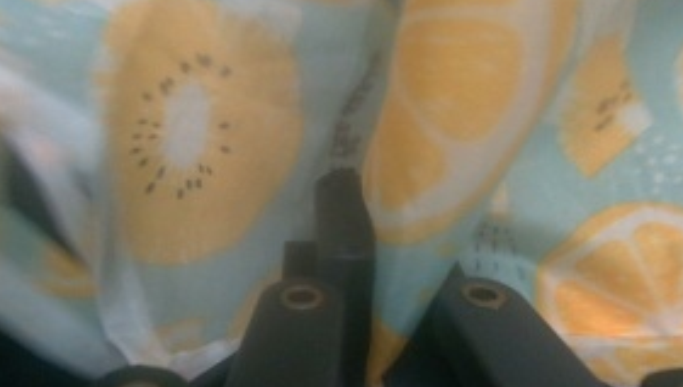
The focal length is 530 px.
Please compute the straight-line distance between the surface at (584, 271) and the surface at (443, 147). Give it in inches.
~2.6 inches
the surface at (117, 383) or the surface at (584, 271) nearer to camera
The surface at (117, 383)
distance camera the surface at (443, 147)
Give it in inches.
~3.1 inches
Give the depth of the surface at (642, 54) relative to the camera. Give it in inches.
~5.1 inches
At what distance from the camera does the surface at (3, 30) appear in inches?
~5.3 inches
